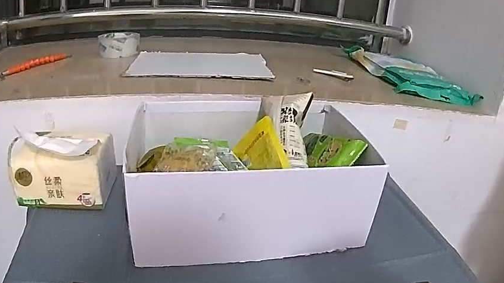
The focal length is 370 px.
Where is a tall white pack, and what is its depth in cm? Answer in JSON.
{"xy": [293, 124], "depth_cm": 46.4}
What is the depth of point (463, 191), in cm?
76.5
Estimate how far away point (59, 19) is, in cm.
78.2
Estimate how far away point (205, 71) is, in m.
0.643
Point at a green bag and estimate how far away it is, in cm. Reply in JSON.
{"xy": [421, 79], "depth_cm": 68.5}
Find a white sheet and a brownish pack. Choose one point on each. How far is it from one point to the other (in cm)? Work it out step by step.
White sheet: pixel (201, 65), depth ≈ 68.5 cm
Brownish pack: pixel (180, 157), depth ≈ 42.1 cm
Offset across the image ≈ 19.7 cm
Depth offset = 68.5 − 42.1 = 26.4 cm
Total distance = √(offset across the image² + depth offset²) = √(19.7² + 26.4²) = 32.9 cm
